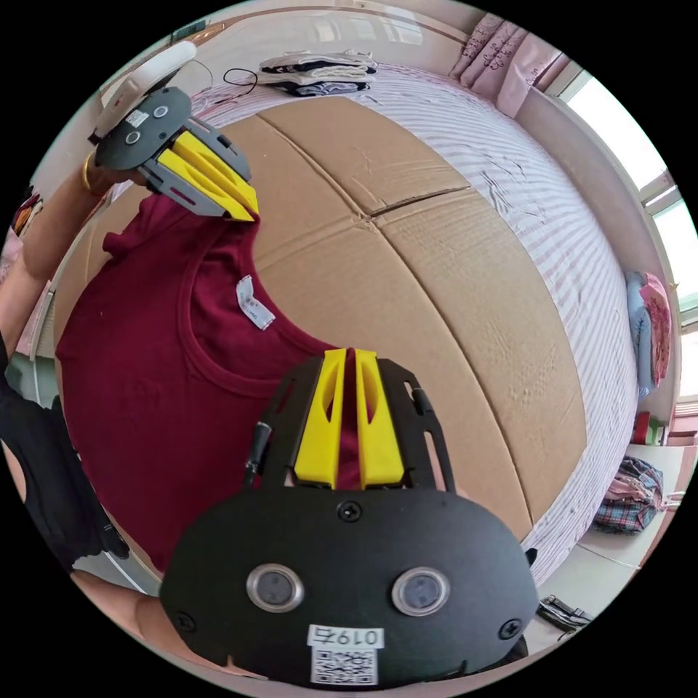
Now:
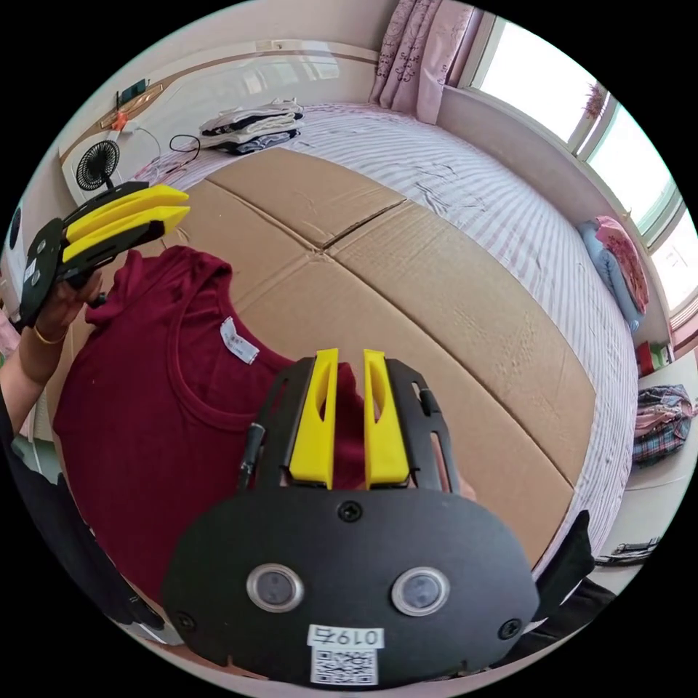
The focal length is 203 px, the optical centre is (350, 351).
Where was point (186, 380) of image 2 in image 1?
[198, 327]
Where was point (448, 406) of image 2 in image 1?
[452, 415]
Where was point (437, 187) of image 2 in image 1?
[503, 183]
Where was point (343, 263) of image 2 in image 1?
[389, 238]
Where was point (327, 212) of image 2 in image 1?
[383, 177]
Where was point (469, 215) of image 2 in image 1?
[528, 223]
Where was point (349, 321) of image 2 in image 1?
[380, 302]
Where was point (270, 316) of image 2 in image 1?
[298, 277]
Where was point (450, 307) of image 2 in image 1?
[484, 317]
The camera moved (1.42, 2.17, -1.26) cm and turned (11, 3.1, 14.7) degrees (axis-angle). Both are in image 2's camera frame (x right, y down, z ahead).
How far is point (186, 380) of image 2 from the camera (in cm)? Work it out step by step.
Same point in image 1: (198, 327)
Lens distortion: too large to triangulate
Estimated depth ~ 19.9 cm
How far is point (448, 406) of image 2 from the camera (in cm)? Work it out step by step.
Same point in image 1: (452, 415)
Lens distortion: too large to triangulate
Estimated depth ~ 23.6 cm
